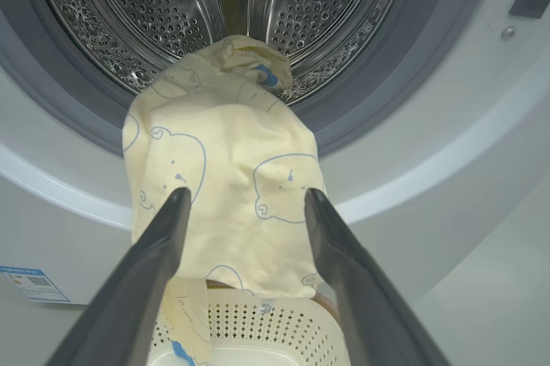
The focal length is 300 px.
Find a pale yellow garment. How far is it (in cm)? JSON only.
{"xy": [218, 140], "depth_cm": 23.8}
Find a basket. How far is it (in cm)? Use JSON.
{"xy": [283, 343], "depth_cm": 42.7}
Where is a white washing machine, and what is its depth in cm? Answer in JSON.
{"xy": [482, 70], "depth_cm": 20.9}
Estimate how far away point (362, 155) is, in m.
0.265
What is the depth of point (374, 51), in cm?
23.1
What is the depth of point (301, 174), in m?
0.248
